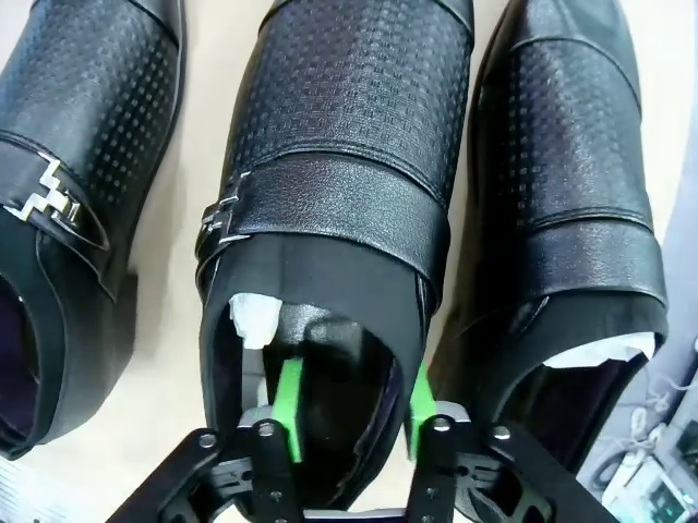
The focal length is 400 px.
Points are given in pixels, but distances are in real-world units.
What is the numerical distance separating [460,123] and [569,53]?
58 mm

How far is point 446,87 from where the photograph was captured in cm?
12.1

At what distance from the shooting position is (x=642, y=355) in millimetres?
117

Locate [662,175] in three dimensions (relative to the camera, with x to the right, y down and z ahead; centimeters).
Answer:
(18.6, -5.6, 17.8)

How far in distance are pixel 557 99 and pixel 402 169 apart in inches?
2.94

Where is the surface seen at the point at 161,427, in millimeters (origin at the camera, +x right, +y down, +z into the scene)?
(-122, 103, 225)

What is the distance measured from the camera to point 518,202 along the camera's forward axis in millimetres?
129

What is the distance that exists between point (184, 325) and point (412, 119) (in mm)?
160

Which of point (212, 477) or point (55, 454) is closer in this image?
point (212, 477)

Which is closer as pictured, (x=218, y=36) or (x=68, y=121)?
(x=68, y=121)

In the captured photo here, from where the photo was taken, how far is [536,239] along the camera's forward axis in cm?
11.8

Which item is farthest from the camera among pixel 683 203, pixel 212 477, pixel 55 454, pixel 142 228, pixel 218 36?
pixel 683 203

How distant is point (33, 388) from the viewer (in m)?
0.156

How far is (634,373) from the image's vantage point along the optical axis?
0.397 feet

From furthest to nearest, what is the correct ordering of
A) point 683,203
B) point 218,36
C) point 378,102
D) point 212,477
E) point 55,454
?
point 683,203 → point 55,454 → point 218,36 → point 378,102 → point 212,477

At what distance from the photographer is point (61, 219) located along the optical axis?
11.1cm

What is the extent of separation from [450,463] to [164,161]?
17.6 cm

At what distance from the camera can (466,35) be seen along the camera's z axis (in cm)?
12.8

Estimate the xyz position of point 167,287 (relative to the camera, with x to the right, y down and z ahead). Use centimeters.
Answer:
(-9.6, 0.9, 19.5)

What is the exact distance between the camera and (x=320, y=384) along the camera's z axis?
0.135m

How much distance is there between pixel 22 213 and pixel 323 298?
107mm

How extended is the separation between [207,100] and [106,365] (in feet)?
0.445

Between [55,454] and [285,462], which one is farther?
[55,454]
